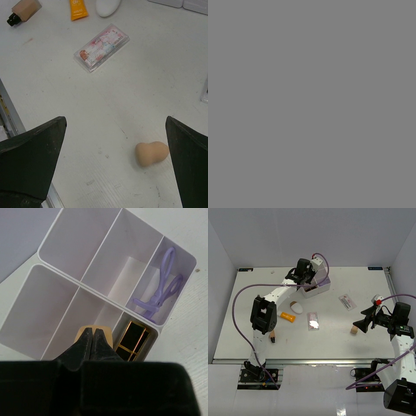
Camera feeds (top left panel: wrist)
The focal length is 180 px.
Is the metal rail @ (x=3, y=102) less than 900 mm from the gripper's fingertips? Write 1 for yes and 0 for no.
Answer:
1
